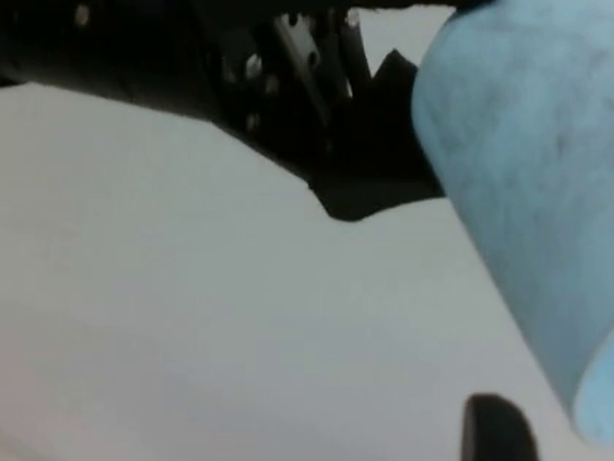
> Give the depth of the spot at pixel <443, 362> relative to the camera.
A) 25.8 centimeters
B) 42.1 centimeters
C) 68.6 centimeters
D) 111.9 centimeters
C
> What depth does the camera see the spot at pixel <404, 454> at?
A) 134.7 centimeters
B) 454.8 centimeters
C) 247.5 centimeters
D) 73.3 centimeters
D
> Report the depth value at the spot at pixel <91, 406>.
A) 49.3 centimeters
B) 91.3 centimeters
B
> I want to know how far the spot at pixel <367, 359> is from the camera.
A) 36.4 centimeters
B) 72.5 centimeters
C) 102.3 centimeters
D) 51.4 centimeters
B
> How far is the spot at pixel <317, 174> from where the picture was taken?
A) 95.3 centimeters
B) 27.6 centimeters
C) 14.8 centimeters
D) 51.3 centimeters
B
> what depth is the spot at pixel <328, 328> at
A) 43.0 centimeters
B) 25.1 centimeters
C) 14.7 centimeters
D) 73.7 centimeters
D
